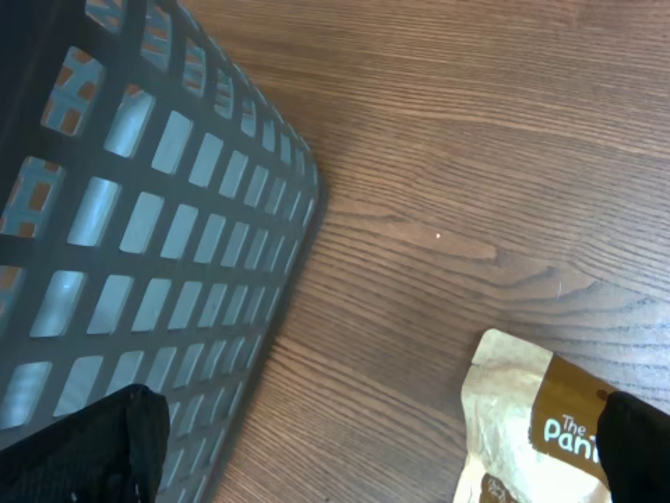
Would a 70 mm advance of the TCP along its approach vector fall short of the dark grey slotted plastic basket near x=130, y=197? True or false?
true
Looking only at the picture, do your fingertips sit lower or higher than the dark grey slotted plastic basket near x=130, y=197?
lower
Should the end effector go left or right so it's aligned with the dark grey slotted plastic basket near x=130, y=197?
left
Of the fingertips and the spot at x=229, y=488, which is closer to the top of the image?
the fingertips
